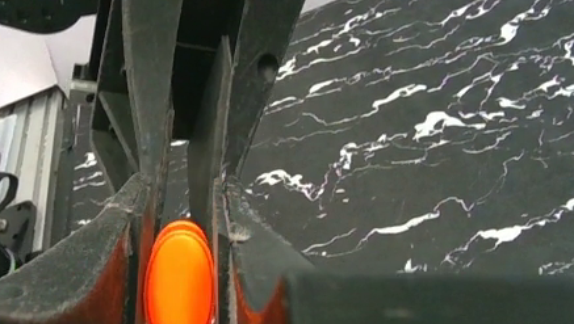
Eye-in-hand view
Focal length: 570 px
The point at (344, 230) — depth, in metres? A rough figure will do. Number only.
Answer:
0.46
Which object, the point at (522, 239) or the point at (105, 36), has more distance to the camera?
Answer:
point at (522, 239)
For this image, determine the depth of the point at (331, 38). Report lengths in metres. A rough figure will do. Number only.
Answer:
0.65
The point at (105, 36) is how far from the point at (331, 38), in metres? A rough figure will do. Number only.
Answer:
0.47
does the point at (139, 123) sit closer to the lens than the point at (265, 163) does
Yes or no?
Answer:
Yes
